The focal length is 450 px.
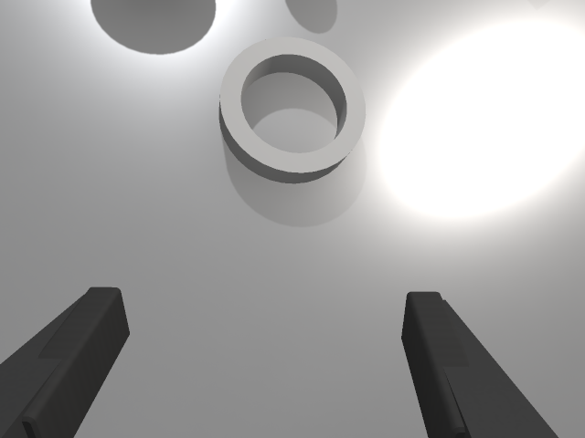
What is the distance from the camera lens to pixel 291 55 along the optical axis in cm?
32.2

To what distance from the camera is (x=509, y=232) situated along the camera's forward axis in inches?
13.74

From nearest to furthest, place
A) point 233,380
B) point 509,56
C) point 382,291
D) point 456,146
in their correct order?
point 233,380 → point 382,291 → point 456,146 → point 509,56

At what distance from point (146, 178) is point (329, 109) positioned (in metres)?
0.145

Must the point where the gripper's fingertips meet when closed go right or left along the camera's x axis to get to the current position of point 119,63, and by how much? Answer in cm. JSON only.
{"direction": "left", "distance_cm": 11.8}

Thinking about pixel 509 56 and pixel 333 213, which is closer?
pixel 333 213

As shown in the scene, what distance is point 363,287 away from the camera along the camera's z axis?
0.315 m

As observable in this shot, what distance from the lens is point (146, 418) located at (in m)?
0.270

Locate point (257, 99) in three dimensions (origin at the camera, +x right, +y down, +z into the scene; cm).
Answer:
(-2.6, -9.0, 33.4)

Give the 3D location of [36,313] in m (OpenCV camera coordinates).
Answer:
(-0.156, 0.058, 0.272)

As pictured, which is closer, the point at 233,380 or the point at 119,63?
the point at 233,380

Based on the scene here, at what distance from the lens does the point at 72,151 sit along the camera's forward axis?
0.298 m

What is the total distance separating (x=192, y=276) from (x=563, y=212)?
298 mm

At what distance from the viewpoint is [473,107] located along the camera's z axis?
0.370 meters

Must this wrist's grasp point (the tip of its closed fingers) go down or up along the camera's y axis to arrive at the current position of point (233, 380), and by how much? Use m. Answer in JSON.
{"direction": "down", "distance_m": 0.082}

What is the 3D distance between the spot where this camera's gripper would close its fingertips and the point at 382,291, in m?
0.230

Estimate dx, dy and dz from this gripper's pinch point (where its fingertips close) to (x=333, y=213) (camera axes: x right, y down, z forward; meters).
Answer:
(0.036, -0.026, 0.224)

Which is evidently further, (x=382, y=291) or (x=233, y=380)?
(x=382, y=291)

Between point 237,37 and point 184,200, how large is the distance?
0.445ft

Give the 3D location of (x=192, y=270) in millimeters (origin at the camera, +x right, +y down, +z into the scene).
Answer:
(-66, 34, 295)

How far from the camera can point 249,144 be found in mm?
298

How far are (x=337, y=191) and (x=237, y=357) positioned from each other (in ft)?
0.447

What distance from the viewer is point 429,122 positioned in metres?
0.358

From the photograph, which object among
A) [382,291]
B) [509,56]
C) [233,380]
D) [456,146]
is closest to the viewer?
[233,380]

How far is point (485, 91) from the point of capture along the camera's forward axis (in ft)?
1.234

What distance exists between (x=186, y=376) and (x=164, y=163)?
142mm

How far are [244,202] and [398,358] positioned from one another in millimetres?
153
